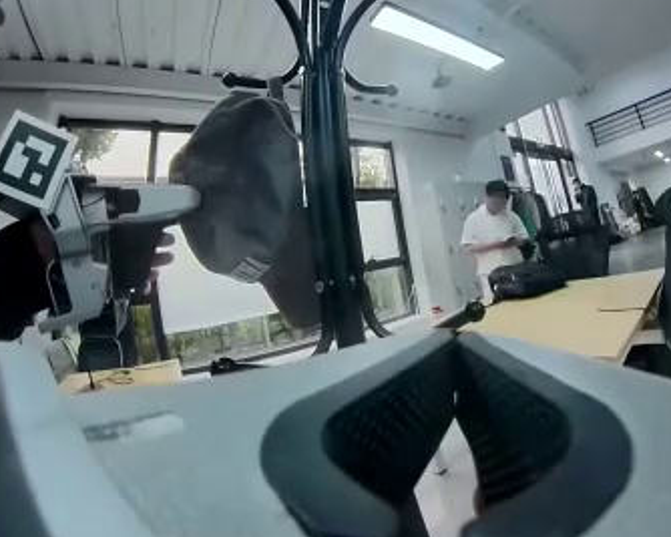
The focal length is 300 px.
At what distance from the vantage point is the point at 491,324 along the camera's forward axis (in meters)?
1.180

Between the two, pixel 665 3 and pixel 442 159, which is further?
pixel 442 159

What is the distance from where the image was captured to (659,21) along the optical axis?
1.067 meters

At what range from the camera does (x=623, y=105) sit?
2637 mm

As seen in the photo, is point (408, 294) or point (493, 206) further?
point (408, 294)

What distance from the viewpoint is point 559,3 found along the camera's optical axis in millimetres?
1291

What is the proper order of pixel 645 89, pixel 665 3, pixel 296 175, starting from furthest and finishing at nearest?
pixel 645 89 > pixel 665 3 > pixel 296 175

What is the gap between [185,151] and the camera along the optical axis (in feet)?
0.952

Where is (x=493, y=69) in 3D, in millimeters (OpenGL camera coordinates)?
(1491, 2014, -2338)

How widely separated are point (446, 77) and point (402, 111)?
1.280 meters

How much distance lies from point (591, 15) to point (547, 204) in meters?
3.085

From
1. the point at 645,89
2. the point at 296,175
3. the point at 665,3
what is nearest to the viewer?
the point at 296,175

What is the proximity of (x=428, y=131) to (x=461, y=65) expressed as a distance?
1238 mm

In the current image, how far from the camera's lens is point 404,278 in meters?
3.755

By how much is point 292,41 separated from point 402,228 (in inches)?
94.10

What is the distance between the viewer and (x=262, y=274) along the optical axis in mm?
337

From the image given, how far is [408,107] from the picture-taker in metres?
3.259

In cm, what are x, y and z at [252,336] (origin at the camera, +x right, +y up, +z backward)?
(-78.5, -64.0, -309.4)

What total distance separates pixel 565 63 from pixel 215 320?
4.139 meters

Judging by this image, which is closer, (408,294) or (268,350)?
(268,350)

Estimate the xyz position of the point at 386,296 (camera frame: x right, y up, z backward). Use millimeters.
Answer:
(584, -341, -3674)

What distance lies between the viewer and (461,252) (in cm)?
309.4

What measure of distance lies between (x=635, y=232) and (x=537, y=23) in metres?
4.298
